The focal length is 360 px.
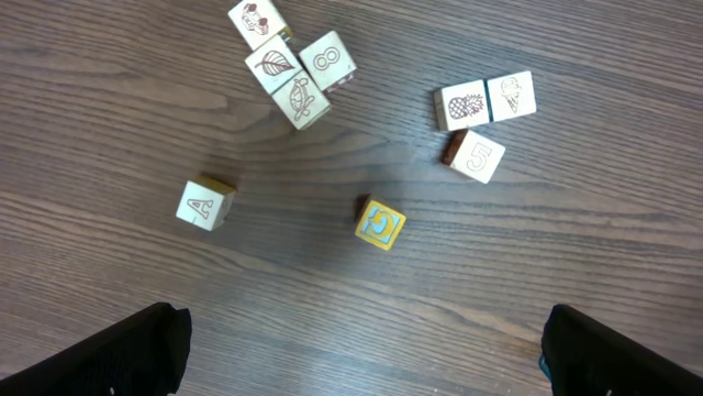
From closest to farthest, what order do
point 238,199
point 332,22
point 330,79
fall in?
point 330,79 < point 332,22 < point 238,199

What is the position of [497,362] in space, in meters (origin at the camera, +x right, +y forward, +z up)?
(0.128, 0.316, -0.145)

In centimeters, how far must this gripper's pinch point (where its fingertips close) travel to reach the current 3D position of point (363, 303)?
22.1

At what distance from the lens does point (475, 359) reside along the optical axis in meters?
0.316

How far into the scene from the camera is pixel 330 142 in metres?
0.286

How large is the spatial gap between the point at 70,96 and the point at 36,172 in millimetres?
72

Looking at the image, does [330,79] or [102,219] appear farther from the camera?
[102,219]

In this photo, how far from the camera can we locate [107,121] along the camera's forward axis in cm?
28.7

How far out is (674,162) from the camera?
0.282 m

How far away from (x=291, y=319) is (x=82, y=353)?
0.259m

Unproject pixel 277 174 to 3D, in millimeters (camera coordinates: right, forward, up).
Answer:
(-62, 291, 20)

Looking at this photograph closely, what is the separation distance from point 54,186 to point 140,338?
0.998 ft

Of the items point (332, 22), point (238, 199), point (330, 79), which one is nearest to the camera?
point (330, 79)

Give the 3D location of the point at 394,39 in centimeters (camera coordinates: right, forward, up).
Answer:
(3.2, 27.1, 12.2)

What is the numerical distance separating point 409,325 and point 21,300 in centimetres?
34.7

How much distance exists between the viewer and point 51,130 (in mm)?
290

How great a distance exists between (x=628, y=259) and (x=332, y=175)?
0.847 ft

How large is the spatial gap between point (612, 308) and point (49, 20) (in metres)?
0.516

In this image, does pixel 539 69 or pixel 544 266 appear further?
pixel 544 266

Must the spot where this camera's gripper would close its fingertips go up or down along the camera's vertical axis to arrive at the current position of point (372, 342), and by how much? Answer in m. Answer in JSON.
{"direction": "down", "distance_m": 0.093}

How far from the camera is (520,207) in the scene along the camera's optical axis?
291 mm

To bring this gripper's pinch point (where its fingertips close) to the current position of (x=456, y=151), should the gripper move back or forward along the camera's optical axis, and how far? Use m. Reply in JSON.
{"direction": "forward", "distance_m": 0.161}

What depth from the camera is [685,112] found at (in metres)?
0.275

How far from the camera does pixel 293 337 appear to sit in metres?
0.316

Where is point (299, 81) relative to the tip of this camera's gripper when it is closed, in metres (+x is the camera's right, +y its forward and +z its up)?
(-0.037, 0.154, 0.116)

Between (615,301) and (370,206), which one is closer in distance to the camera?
(370,206)

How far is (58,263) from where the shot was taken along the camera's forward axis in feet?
1.016
